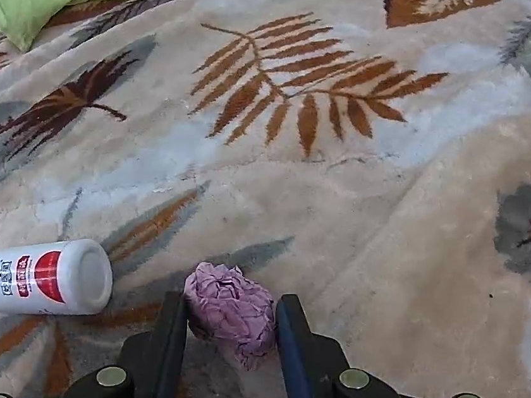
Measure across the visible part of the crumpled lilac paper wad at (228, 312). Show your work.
Physical size ≈ 2.4 cm
Endpoints: (209, 338), (253, 281)
Size in pixels = √((253 - 209)² + (338 - 281)²) = 72 px
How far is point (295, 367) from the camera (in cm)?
8.6
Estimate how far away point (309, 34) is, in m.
0.251
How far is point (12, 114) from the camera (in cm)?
25.5
